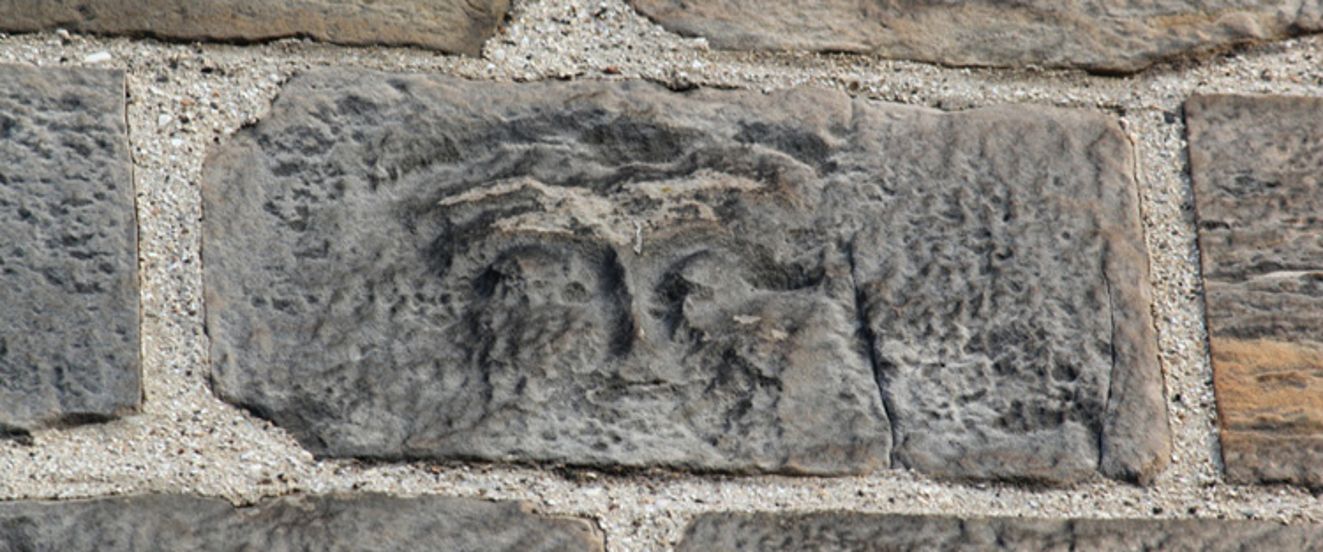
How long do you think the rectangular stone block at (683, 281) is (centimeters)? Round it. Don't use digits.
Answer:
forty-five centimetres
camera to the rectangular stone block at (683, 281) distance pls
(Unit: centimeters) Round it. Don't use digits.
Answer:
ninety-five centimetres
